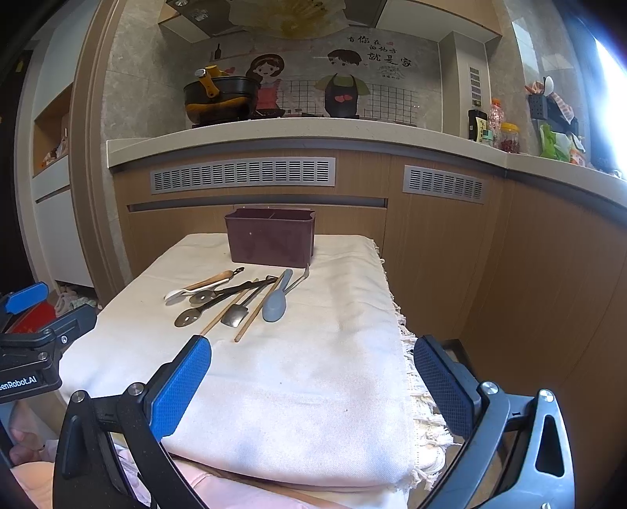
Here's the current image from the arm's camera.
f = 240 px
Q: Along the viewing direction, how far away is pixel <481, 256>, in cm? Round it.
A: Seen from the camera, pixel <481, 256> lies at a depth of 68cm.
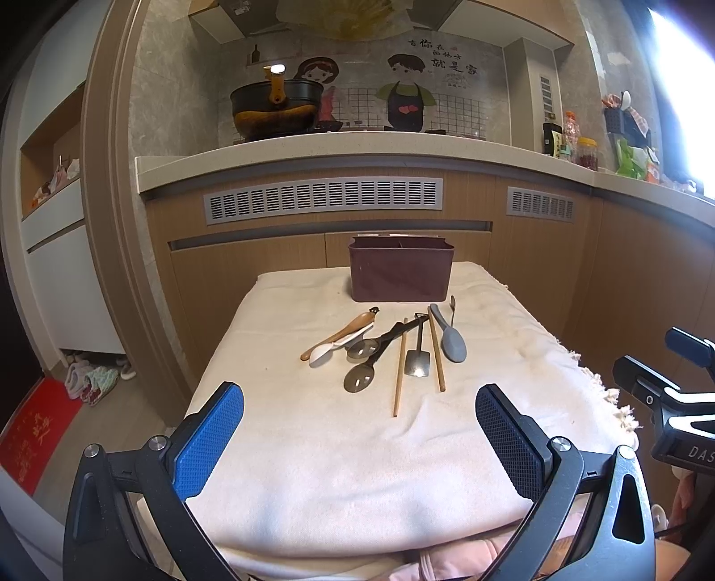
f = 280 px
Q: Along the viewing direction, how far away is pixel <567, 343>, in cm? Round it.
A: Seen from the camera, pixel <567, 343> lies at a depth of 82cm.
